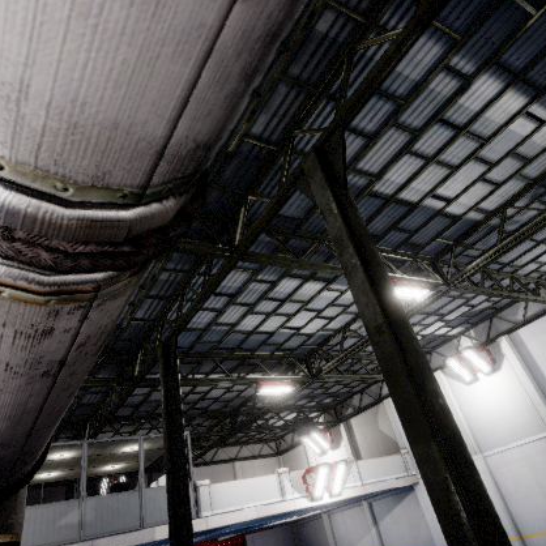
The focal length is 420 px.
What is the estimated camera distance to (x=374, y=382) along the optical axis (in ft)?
84.5

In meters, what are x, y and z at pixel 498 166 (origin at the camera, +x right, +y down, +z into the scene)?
(5.78, -2.79, 10.63)

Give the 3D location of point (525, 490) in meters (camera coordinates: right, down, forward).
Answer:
(10.33, 8.75, 18.50)

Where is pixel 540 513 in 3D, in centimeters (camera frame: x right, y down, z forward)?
(1056, 938, 1802)

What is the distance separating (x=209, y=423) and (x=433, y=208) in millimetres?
17129

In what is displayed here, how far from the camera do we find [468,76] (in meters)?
7.85

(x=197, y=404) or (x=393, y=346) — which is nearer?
(x=393, y=346)

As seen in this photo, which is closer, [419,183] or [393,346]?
[393,346]

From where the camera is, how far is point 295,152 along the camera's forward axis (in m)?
8.57

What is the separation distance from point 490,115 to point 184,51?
1037cm

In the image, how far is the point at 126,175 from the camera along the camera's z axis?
569 millimetres

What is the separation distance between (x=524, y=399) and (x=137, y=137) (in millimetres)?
21825

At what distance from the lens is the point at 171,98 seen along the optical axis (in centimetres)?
49

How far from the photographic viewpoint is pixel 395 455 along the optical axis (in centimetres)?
2295

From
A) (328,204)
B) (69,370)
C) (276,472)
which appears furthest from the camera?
(276,472)

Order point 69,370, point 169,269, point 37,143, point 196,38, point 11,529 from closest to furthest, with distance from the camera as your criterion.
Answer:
point 196,38
point 37,143
point 69,370
point 11,529
point 169,269

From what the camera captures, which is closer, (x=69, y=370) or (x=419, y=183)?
(x=69, y=370)

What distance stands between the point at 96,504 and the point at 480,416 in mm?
16412

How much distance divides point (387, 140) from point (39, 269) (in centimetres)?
922

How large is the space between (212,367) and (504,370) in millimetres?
12938

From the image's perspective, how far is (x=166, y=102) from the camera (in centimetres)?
49

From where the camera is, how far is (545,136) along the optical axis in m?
10.0

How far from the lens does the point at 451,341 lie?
21.8 m
